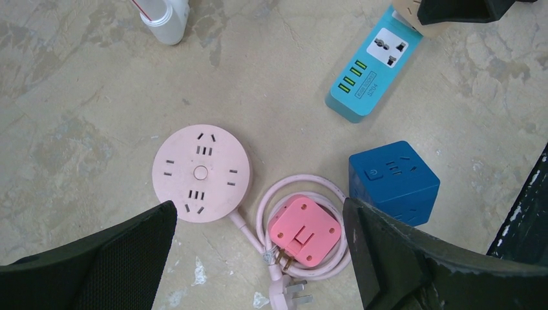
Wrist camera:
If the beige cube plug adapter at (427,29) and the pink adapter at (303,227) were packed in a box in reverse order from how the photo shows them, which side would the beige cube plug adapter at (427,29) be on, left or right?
left
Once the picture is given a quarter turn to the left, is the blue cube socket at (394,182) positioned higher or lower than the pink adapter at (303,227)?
higher
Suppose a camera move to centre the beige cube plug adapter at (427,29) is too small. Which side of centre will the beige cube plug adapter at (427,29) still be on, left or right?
right
